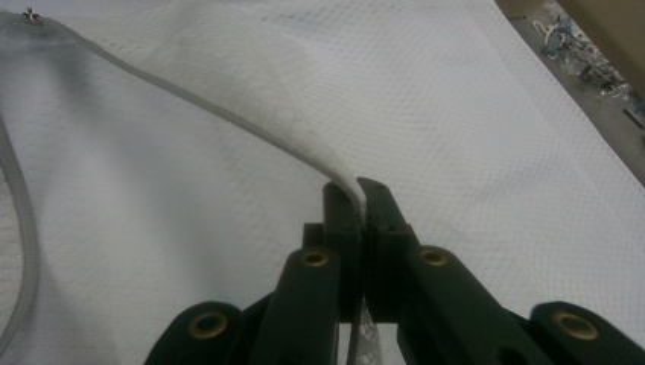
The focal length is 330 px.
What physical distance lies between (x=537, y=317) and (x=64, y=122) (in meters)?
0.21

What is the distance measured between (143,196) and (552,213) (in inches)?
11.16

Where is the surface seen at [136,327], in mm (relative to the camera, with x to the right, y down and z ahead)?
(-82, 64, 145)

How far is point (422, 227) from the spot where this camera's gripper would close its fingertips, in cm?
11.8

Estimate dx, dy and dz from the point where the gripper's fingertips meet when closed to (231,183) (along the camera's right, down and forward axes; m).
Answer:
(-0.060, -0.006, 0.075)

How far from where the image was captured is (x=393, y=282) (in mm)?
79

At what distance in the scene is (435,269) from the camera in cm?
6.7

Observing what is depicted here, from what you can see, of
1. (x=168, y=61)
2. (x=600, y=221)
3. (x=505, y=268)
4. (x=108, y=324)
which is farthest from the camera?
(x=600, y=221)

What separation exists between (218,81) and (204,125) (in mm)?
59

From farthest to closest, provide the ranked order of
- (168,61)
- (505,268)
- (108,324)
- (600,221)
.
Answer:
(600,221) → (505,268) → (168,61) → (108,324)

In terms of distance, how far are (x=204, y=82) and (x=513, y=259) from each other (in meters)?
0.22

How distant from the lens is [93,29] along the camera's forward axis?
0.19m

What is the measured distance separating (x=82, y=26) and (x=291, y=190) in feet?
0.49

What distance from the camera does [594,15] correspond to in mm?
1194

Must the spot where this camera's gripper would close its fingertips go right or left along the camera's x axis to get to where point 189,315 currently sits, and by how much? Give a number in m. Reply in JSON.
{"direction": "left", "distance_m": 0.032}

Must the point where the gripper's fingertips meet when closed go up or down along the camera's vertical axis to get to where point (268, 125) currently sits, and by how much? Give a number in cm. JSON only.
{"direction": "up", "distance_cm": 2.7}

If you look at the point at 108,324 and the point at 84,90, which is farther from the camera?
the point at 84,90

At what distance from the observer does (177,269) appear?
0.16m

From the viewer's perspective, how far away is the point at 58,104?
17.5 centimetres

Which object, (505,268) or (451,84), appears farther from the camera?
(451,84)

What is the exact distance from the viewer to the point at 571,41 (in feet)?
4.99

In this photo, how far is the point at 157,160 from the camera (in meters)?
0.18

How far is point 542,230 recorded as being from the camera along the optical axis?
0.24 metres

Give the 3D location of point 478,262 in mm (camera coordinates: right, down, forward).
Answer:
(102, 52, 215)

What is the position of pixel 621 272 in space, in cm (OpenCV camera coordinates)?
(22.8, 6.9, 25.0)

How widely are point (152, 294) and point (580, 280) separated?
278 millimetres

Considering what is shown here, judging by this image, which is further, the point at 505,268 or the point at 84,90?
the point at 505,268
